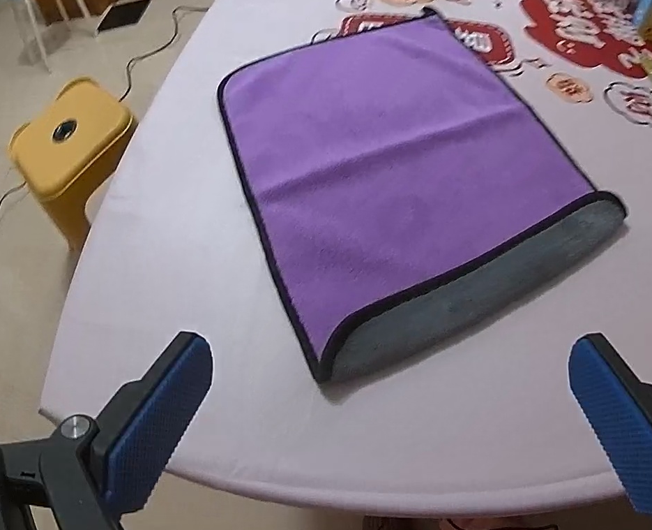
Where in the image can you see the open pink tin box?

I don't see the open pink tin box anywhere in the frame.

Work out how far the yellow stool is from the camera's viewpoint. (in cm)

81.2 cm.

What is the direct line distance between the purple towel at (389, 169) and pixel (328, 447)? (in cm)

22.7 cm.

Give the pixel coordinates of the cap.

This photo doesn't show any cap.

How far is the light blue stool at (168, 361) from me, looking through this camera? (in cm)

I don't see a light blue stool.

